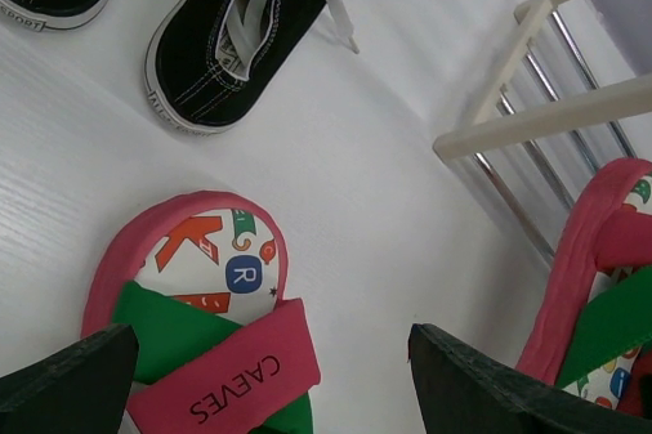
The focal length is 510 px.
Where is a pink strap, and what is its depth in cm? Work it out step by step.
Position in the image: (208, 403)
Edge pixels: (211, 351), (257, 425)
Apparent span = sqrt((257 - 211)^2 + (425 - 351)^2) = 87 px
True span: about 4.1 cm
Distance from the camera = focal length * true span / apparent span = 510 * 4.1 / 87 = 24.0 cm
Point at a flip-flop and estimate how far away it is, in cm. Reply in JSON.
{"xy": [193, 272], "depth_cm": 26.5}
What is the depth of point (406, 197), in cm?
38.8
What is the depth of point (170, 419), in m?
0.226
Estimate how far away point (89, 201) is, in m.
0.268
